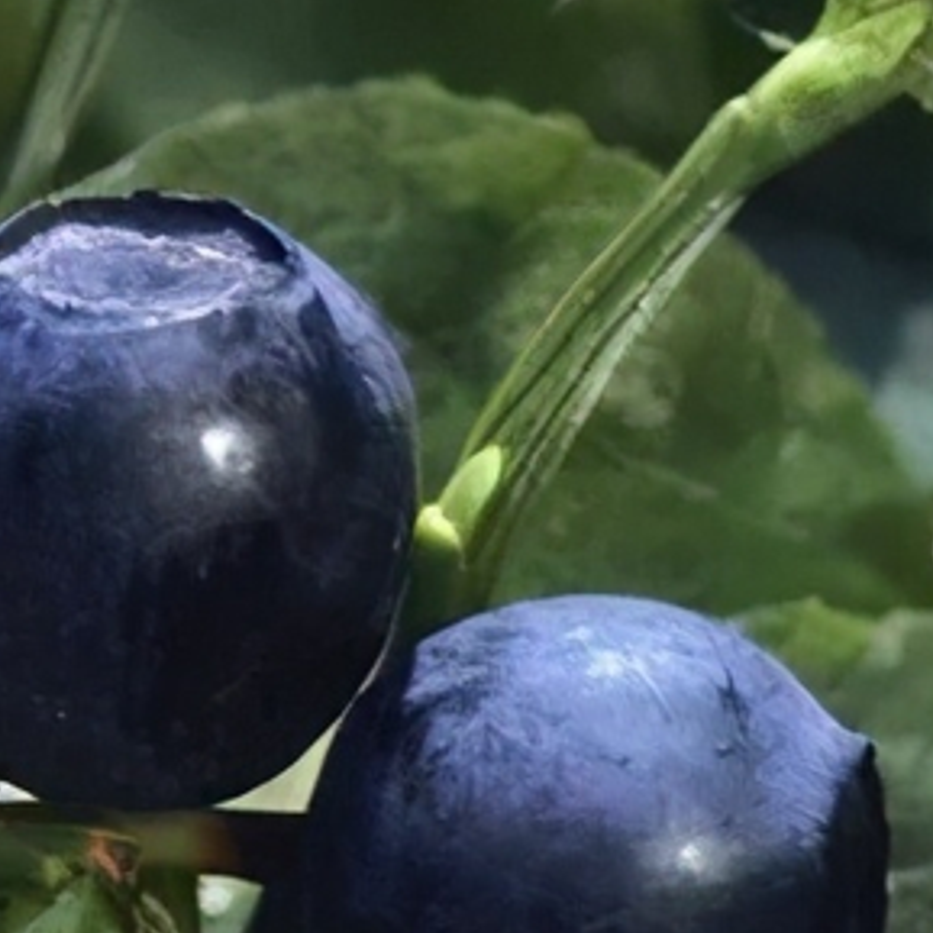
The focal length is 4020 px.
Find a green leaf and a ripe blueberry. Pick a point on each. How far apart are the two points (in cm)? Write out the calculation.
Green leaf: pixel (673, 418), depth ≈ 6.8 cm
Ripe blueberry: pixel (137, 498), depth ≈ 5.1 cm
Gap in the image plane ≈ 0.9 cm
Depth gap = 6.8 - 5.1 = 1.7 cm
Total distance = √(gap in the image plane² + depth gap²) = √(0.9² + 1.7²) = 1.9 cm
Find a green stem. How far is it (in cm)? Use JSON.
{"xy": [656, 272], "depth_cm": 5.7}
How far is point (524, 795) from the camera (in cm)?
5.3
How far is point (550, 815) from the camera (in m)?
0.053
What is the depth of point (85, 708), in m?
0.052
